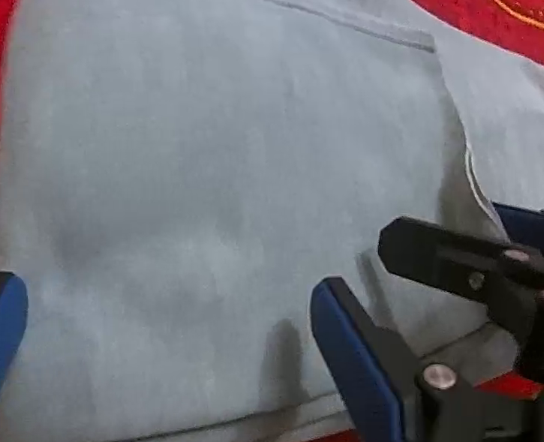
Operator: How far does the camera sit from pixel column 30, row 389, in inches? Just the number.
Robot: 4.0
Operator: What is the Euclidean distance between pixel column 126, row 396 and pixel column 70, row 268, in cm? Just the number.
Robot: 3.9
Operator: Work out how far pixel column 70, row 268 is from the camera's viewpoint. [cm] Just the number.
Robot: 11.6
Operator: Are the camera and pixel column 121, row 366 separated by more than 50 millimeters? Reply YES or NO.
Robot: YES.
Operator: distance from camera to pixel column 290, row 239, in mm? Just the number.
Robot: 149
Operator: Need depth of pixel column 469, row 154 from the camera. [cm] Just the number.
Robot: 19.4
